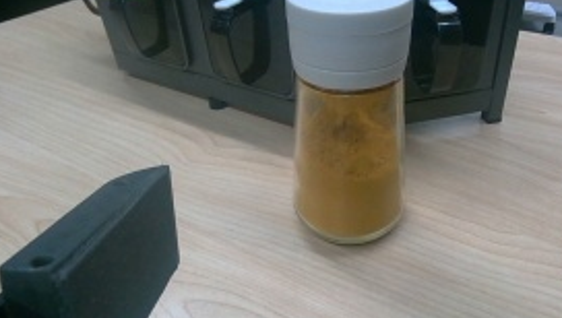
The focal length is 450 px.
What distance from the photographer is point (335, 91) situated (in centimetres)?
20.9

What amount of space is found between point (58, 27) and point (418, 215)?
0.575 meters

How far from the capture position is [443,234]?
0.861ft

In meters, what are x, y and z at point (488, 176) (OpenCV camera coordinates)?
(0.146, 0.012, 0.301)

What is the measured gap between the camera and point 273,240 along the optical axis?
274 mm

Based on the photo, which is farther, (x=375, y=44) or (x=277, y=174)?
(x=277, y=174)

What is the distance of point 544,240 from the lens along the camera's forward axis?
24.9 cm

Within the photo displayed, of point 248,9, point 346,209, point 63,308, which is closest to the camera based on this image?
point 63,308

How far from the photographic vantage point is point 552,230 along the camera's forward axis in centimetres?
25.4

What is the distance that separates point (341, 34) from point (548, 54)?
14.69 inches

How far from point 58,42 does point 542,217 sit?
0.582 meters

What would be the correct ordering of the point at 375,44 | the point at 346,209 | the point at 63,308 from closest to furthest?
the point at 63,308 < the point at 375,44 < the point at 346,209

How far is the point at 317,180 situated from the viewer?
0.797 feet

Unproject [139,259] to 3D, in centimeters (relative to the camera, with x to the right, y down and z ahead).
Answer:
(-2.5, 1.8, 8.4)

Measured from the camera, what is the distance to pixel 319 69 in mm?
204

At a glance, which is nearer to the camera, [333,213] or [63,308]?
[63,308]

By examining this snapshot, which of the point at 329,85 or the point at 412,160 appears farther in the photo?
the point at 412,160

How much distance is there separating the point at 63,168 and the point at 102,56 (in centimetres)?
22.4

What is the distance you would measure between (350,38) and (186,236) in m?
0.164

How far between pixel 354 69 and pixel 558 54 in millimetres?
371

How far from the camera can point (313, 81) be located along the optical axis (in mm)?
210

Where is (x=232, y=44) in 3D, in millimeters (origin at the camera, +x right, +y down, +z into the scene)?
(-33, -82, 326)

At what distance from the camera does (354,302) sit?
0.762 ft
